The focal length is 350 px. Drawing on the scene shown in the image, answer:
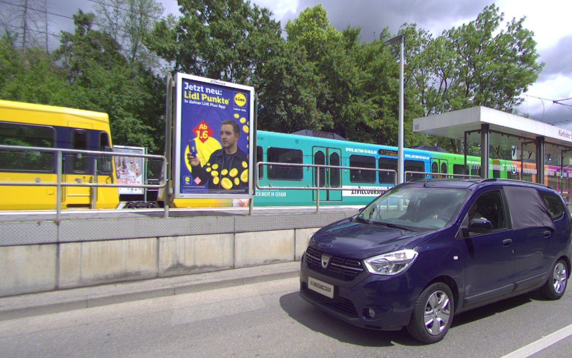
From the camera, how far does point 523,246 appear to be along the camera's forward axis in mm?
4264

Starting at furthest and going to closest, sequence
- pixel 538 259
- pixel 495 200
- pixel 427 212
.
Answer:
1. pixel 427 212
2. pixel 538 259
3. pixel 495 200

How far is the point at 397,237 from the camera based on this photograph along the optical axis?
3.92 meters

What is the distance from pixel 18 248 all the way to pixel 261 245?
333 centimetres

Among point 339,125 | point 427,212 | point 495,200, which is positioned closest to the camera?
point 495,200

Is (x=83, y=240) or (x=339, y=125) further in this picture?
(x=339, y=125)

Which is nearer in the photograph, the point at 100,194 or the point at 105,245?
the point at 105,245

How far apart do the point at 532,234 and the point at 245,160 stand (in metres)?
4.35

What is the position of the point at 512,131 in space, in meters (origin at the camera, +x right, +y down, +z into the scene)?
(7.62, -1.53, 11.58)

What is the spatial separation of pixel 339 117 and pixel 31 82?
15.3 m

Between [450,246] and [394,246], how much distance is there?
613 millimetres

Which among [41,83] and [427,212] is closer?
[427,212]

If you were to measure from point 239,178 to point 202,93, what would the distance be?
1460 mm

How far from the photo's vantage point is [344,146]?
47.3 feet

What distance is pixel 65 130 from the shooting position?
9426 mm

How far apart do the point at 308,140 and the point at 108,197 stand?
23.0ft

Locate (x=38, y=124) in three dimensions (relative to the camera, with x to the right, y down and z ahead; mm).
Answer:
(-6210, -1311, 9181)

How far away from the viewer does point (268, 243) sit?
616 cm

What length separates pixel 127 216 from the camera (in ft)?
16.9

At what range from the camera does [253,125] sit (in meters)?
6.28

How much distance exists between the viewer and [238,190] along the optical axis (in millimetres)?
5979

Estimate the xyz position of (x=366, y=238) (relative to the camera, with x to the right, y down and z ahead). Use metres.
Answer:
(0.97, 0.68, 4.18)

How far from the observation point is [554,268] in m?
4.96
